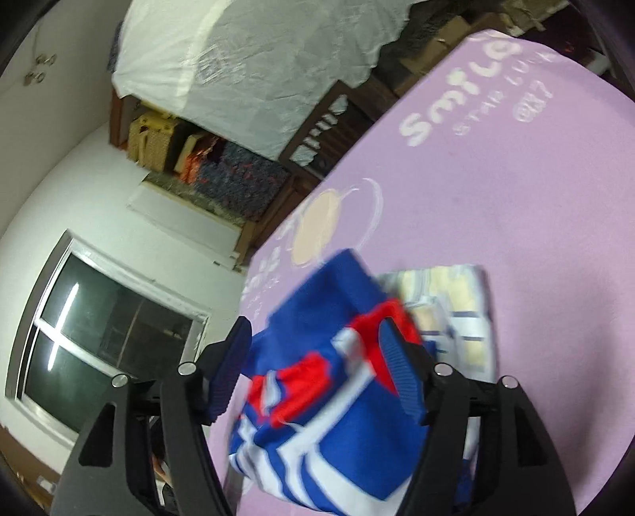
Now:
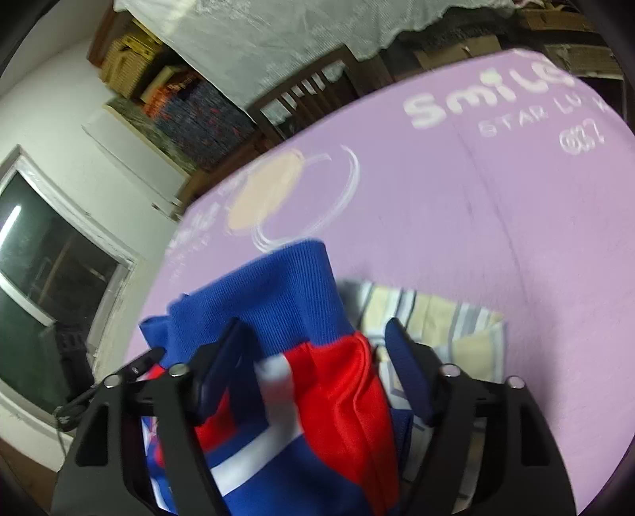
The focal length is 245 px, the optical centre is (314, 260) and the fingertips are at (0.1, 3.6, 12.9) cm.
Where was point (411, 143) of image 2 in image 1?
[411, 161]
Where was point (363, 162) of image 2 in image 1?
[383, 186]
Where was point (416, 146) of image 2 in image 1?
[414, 162]
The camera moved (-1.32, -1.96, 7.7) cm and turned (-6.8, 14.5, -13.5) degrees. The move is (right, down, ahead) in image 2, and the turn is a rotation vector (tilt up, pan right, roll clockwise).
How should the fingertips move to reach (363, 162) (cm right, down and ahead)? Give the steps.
Same point in image 1: (383, 186)
Lens distortion: too large to triangulate
Depth: about 23.9 cm
Right of the camera: about 5.2 cm
Down from the camera: about -10.3 cm
Offset = (right, down, depth) - fingertips = (5.2, -10.3, 23.9) - (0.1, 3.6, 12.9) = (5.1, -13.9, 11.0) cm
Is that point where the fingertips would close? no
